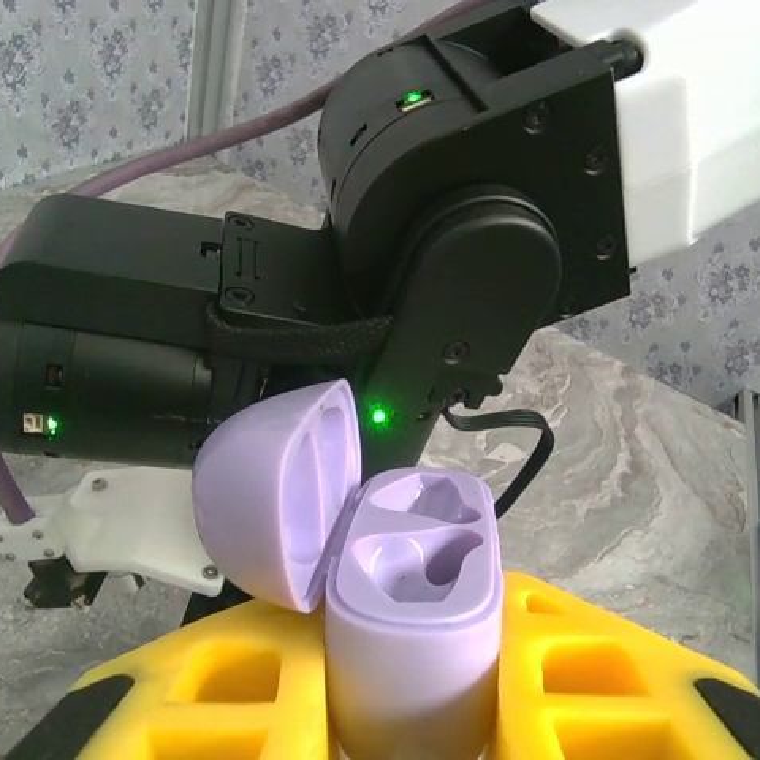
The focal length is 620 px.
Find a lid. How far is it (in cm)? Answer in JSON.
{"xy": [279, 467], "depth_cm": 6.4}
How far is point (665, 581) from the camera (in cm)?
43.0
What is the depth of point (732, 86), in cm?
12.6
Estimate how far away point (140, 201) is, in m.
0.618
